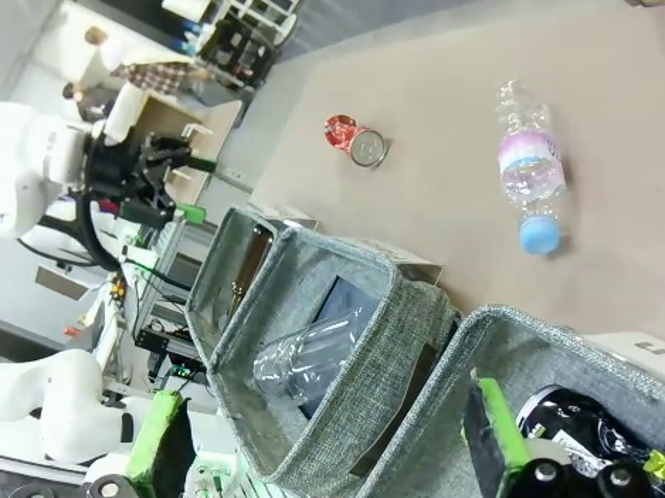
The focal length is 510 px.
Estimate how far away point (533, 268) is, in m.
0.403
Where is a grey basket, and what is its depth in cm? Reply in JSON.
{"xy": [301, 454], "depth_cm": 39.8}
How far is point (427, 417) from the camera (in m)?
0.344
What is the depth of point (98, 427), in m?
0.881
